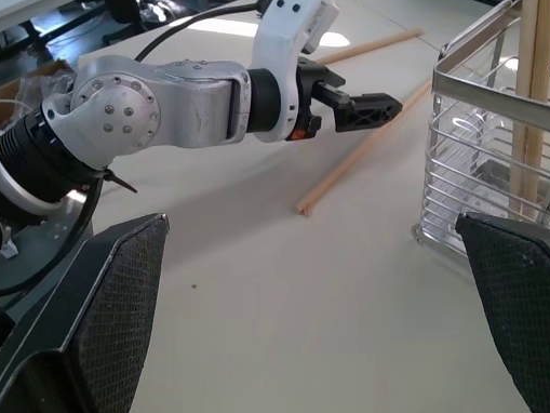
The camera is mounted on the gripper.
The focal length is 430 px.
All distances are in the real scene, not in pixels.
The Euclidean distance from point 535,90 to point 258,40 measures 17.9 cm.
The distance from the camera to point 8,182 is 26.4 cm.
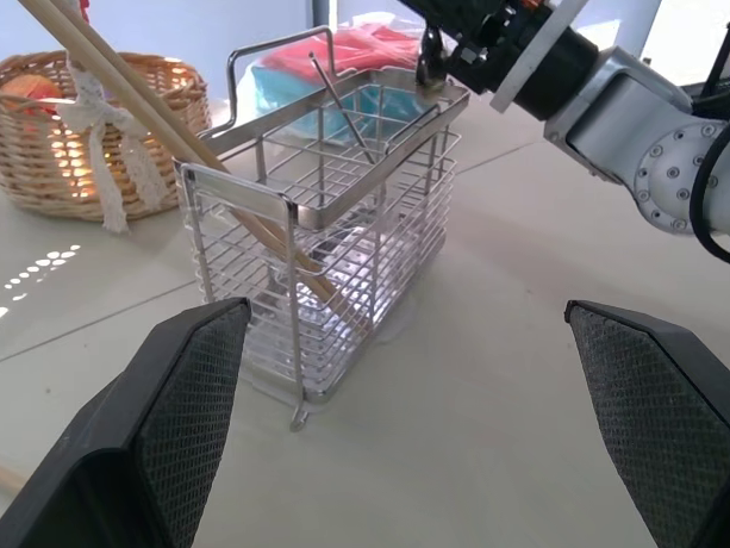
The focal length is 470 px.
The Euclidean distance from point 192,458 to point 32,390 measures 26.7 cm.
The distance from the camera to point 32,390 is 27.3 cm.
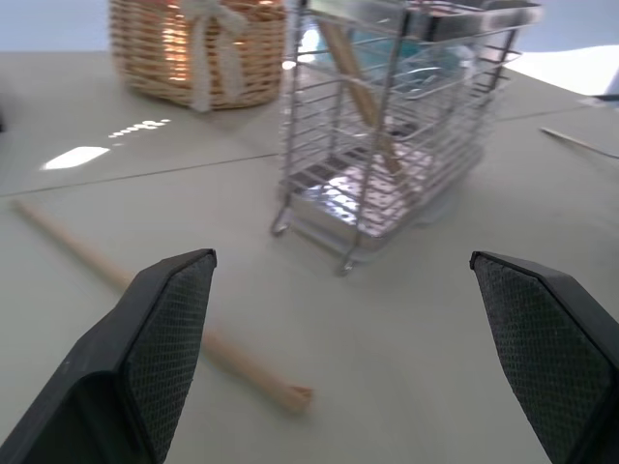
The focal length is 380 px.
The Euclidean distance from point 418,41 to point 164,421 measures 15.9 cm.
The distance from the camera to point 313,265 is 23.7 cm.
